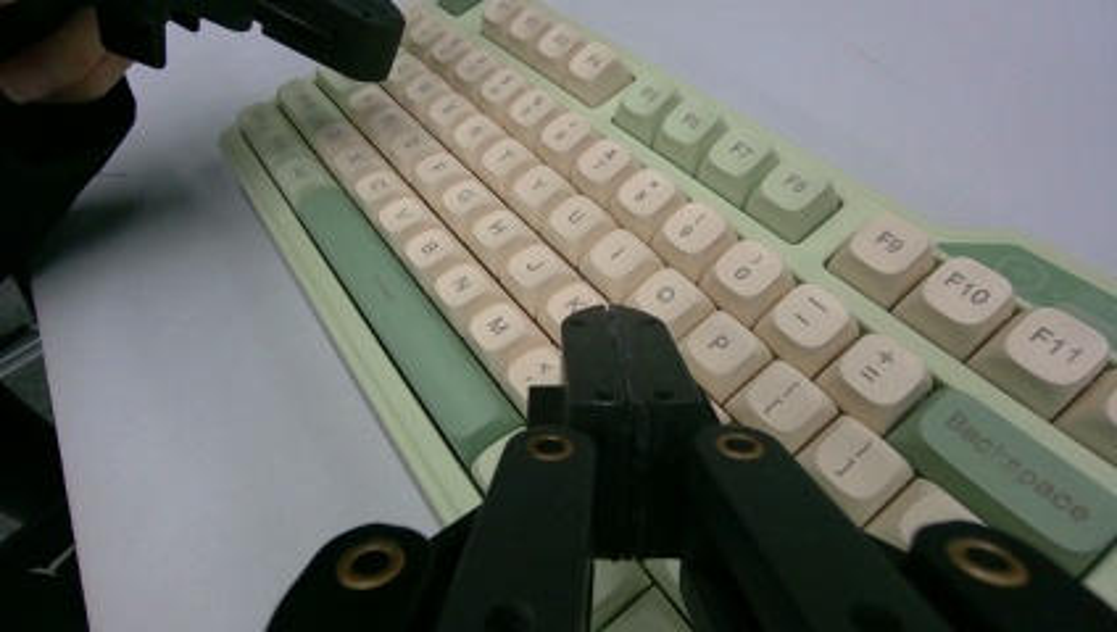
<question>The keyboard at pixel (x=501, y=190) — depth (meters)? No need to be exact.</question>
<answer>0.19 m</answer>
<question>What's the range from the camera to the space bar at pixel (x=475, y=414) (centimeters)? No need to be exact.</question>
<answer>14 cm</answer>
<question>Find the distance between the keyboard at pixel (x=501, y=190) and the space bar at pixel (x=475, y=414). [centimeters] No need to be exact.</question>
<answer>8 cm</answer>
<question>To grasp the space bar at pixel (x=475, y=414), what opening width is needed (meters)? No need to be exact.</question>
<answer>0.02 m</answer>
